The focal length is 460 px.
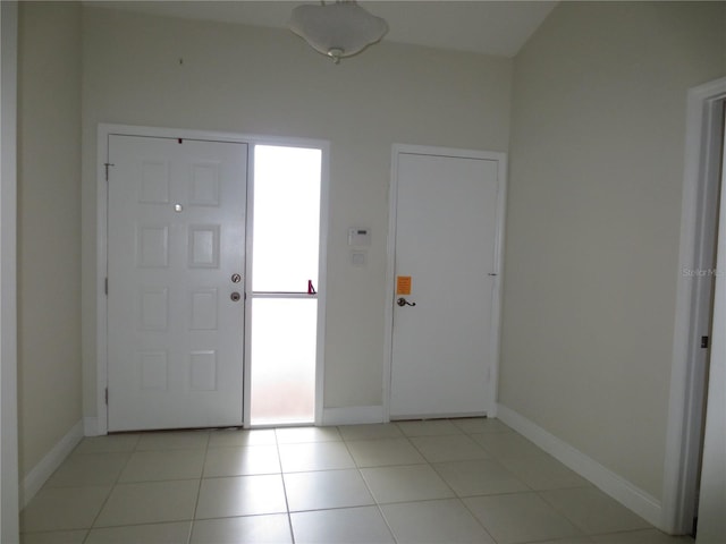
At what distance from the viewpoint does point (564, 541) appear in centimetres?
217

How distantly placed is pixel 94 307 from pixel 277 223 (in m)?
1.43

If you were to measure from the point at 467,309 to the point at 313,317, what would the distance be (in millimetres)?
1280

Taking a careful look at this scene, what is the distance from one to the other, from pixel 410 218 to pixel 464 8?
1.50 meters

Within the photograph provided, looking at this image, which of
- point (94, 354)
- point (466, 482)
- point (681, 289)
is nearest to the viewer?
point (681, 289)

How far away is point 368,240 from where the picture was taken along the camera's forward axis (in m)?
3.50

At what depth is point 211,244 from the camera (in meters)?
3.31

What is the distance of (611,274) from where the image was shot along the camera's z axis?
266 centimetres

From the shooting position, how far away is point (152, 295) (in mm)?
3254

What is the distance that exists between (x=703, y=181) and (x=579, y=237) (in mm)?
804

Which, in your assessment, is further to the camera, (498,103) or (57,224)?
(498,103)

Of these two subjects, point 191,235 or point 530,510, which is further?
point 191,235

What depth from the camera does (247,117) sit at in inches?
130

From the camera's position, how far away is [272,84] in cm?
332

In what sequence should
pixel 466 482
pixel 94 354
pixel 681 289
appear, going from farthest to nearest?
pixel 94 354 → pixel 466 482 → pixel 681 289

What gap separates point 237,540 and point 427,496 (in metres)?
1.02

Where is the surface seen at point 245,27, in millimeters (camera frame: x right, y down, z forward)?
(-834, -1737, 3260)

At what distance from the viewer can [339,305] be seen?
11.5 feet

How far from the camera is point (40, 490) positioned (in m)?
2.47

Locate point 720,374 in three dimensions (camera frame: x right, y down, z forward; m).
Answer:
(1.37, 0.39, 1.75)

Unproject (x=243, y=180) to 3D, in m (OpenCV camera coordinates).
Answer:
(-0.87, -0.66, 3.32)

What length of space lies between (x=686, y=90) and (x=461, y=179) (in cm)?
163

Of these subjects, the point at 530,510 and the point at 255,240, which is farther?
the point at 255,240
